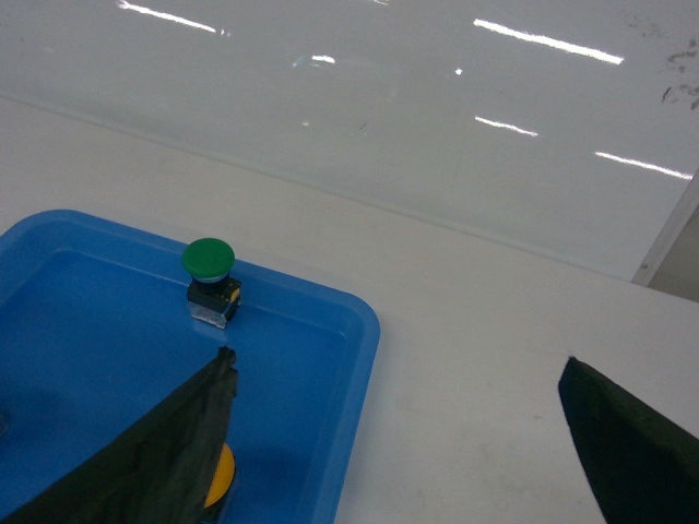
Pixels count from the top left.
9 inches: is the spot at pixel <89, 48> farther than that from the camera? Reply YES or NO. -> YES.
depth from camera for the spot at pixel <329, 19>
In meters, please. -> 0.442 meters.
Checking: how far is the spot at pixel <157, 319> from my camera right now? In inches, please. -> 14.3 inches.
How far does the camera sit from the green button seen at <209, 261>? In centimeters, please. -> 31.8 centimeters.
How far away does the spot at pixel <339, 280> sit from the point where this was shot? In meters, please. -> 0.427 meters.
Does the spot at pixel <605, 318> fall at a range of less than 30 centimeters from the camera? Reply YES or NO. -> NO.
